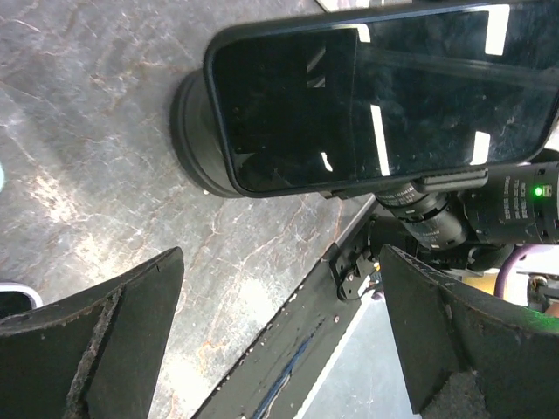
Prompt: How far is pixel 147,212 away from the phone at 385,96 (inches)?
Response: 7.2

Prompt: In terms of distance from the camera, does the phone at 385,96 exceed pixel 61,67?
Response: no

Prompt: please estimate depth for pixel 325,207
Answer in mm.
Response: 414

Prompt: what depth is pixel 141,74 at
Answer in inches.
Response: 9.4

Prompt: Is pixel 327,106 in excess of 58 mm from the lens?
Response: yes

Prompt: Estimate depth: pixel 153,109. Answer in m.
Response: 0.246

